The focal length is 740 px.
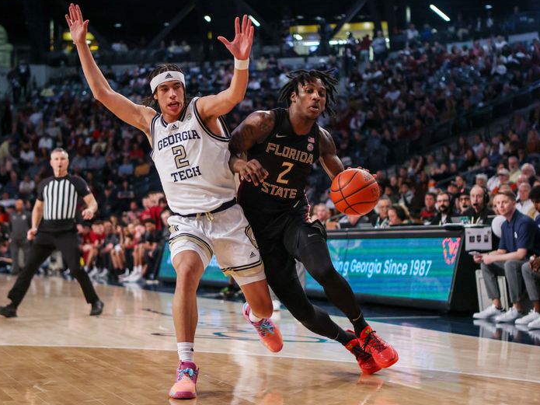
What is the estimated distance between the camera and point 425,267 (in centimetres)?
915

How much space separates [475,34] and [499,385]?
791 inches

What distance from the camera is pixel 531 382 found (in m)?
4.64

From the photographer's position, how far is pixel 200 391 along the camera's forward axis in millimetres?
4373

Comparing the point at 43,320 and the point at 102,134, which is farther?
the point at 102,134

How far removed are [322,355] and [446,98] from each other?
14.6 m

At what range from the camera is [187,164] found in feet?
15.3

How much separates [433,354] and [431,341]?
0.78 metres

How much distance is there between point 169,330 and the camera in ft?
24.2

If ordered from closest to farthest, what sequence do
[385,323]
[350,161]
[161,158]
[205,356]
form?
1. [161,158]
2. [205,356]
3. [385,323]
4. [350,161]

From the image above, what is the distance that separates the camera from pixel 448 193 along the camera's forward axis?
10.4 metres

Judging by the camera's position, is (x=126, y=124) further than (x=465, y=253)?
Yes

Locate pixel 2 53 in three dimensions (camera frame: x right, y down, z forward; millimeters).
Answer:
(-12116, -6762, 33273)

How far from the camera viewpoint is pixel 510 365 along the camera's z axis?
530 cm

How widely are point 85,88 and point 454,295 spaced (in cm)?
2192

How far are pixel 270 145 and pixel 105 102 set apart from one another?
1.15 metres

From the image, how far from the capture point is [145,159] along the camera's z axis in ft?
74.6

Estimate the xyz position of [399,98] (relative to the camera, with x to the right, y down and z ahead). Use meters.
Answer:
(3.59, -2.88, 20.39)

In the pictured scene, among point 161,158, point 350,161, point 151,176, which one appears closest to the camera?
point 161,158

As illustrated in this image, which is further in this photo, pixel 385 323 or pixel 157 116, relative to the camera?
pixel 385 323

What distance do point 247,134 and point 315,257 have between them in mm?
932

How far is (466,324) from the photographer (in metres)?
7.87

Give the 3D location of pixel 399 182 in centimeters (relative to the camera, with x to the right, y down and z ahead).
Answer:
(249, -39, 1414)
